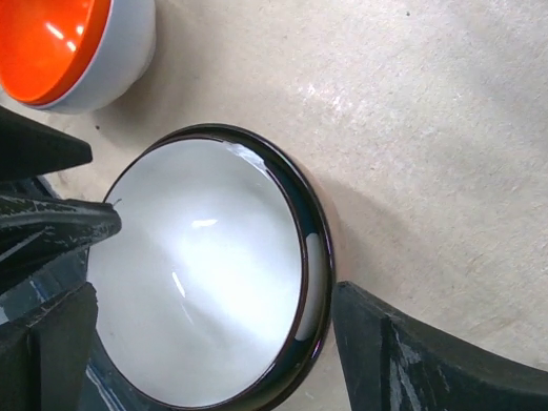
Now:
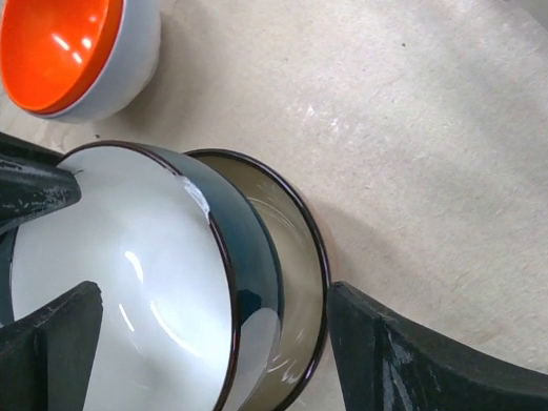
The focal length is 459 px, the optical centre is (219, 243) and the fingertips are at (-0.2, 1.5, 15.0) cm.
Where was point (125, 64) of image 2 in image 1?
[118, 49]
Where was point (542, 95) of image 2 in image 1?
out of view
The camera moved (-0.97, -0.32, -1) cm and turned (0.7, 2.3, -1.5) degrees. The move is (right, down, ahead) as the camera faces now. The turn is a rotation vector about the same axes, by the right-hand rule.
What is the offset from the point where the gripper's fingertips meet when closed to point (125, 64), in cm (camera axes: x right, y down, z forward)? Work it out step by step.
Same point in image 1: (118, 49)
Lens distortion: small
Corrected for the turn = (118, 49) rotated by (-0.7, -2.3, 1.5) degrees = (104, 51)
Shift in x = 104 - 125 = -21 px
Pixels from centre = 104 - 219 = -115 px
Depth = (focal length · move right - pixels from centre · move ahead) / shift = (459 · (-0.97) - (-115) · (-1)) / (-21) = (-445.23 - 115) / (-21) = -560.23 / (-21) = 26.7 cm
Right of the camera = (x - centre x) · depth / focal length = (125 - 219) · 26.7 / 459 = -5.5 cm
Down from the camera = (y - centre y) · depth / focal length = (64 - 243) · 26.7 / 459 = -10.4 cm
From the fingertips = (right, down, depth) - fingertips = (-5.5, -10.4, 26.7) - (-0.2, 1.5, 15.0) = (-5.3, -11.9, 11.7) cm
Between the fingers? no
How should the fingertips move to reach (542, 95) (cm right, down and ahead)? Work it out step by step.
Same point in image 1: out of view, so can't triangulate
Depth by eye ≈ 19.4 cm
Right of the camera ≈ 13.9 cm
Down from the camera ≈ -6.4 cm
From the fingertips = (right, down, depth) - fingertips = (13.9, -6.4, 19.4) - (-0.2, 1.5, 15.0) = (14.1, -7.9, 4.4) cm
Between the fingers? no
